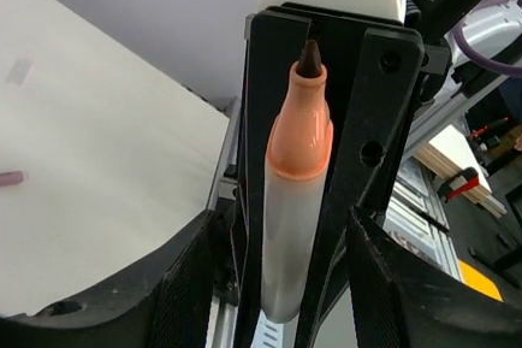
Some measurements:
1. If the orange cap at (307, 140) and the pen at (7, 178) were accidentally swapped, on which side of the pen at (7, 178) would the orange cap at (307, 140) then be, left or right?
left
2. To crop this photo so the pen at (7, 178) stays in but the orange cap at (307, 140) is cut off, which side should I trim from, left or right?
right
